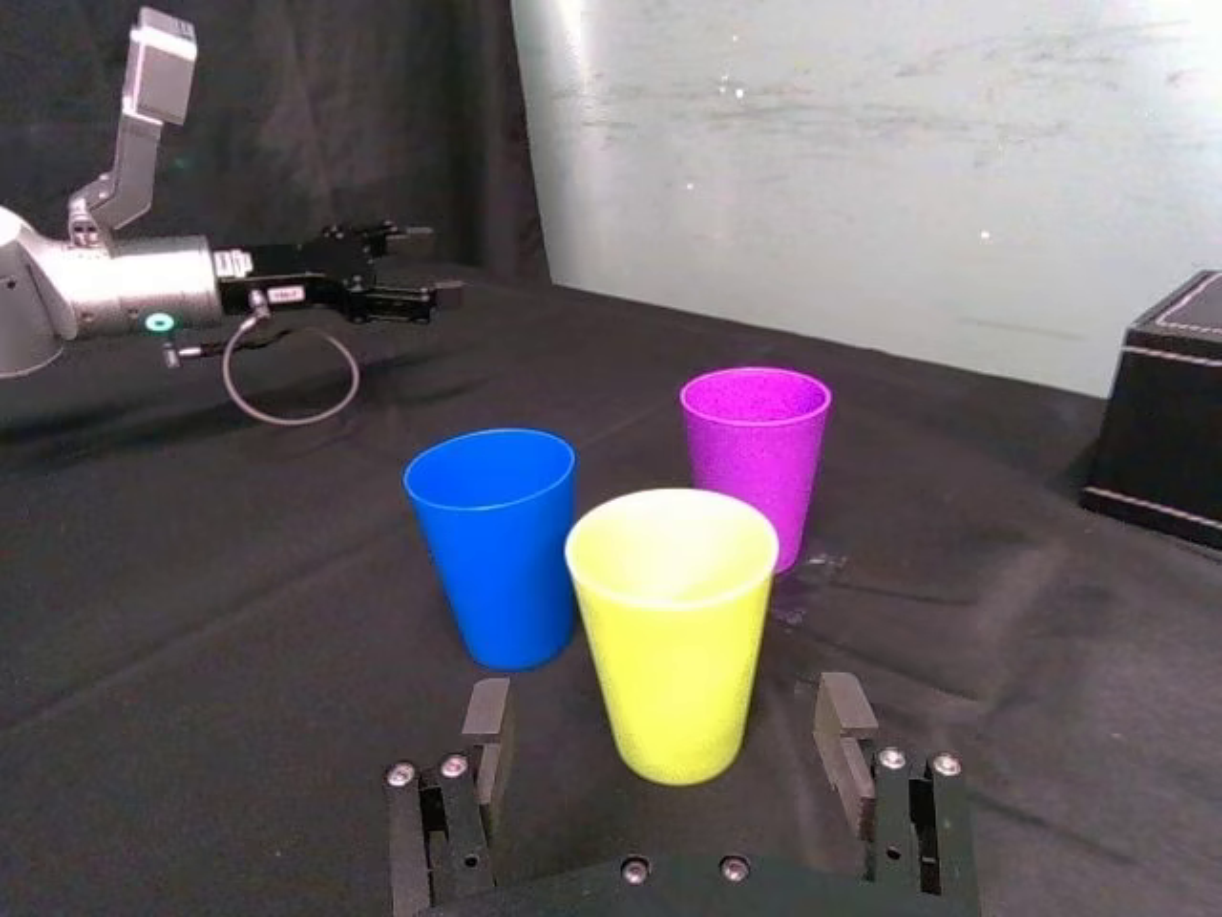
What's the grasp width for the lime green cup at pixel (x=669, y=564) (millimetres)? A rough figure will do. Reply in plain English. The width across the lime green cup at pixel (x=669, y=564) works out to 54 mm.
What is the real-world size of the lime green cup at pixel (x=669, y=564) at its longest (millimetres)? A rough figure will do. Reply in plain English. The true length of the lime green cup at pixel (x=669, y=564), not its pixel size, is 93 mm.
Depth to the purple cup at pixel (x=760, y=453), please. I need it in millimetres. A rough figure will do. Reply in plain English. The image puts the purple cup at pixel (x=760, y=453) at a depth of 303 mm.
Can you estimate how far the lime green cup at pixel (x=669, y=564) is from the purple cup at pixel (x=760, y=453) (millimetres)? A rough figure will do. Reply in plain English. A string stretched from the purple cup at pixel (x=760, y=453) to the lime green cup at pixel (x=669, y=564) would measure 71 mm.
